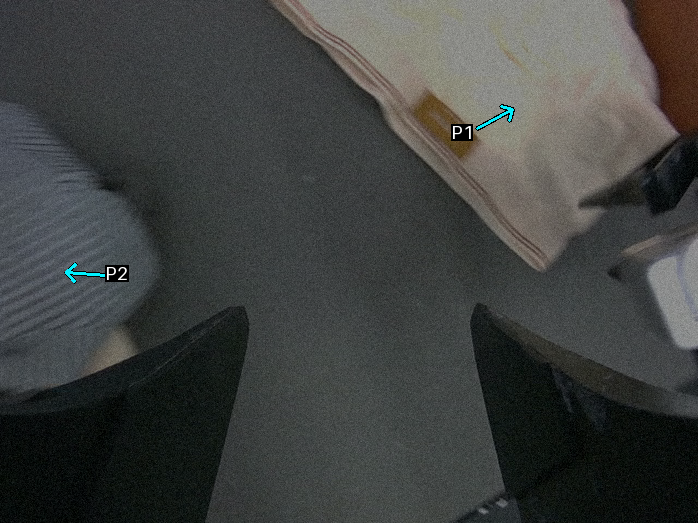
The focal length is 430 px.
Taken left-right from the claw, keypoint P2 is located 160 millimeters to the left.
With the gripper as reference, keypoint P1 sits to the right.
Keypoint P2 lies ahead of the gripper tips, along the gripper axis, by 62 millimeters.
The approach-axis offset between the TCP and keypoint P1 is 232 millimeters.
